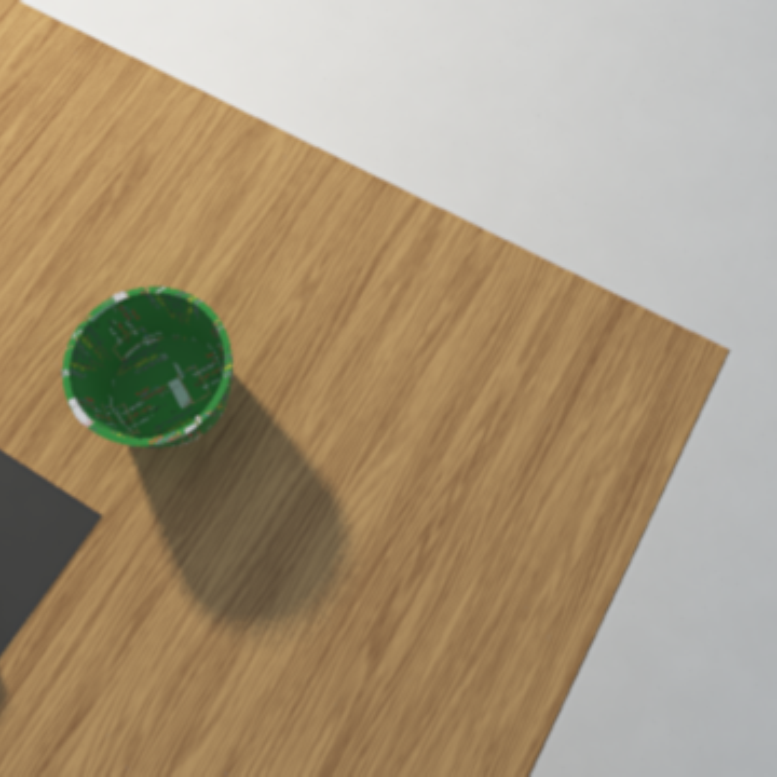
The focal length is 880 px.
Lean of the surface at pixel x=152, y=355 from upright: 89 degrees
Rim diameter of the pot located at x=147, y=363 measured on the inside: 93 mm
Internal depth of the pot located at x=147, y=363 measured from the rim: 47 mm
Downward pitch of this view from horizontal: 72 degrees
